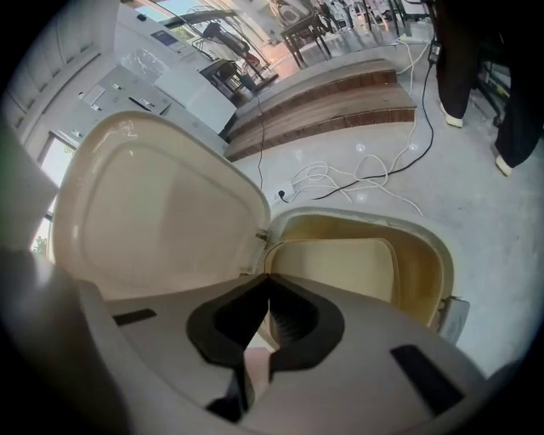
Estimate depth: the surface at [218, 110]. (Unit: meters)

1.304 m

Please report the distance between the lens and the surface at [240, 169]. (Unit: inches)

49.1 in

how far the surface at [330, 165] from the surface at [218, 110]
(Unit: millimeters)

1593 mm

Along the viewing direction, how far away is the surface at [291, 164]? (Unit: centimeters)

82.1 cm

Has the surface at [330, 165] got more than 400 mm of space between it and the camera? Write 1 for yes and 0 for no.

1

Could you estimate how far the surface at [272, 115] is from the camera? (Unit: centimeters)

106.1 cm

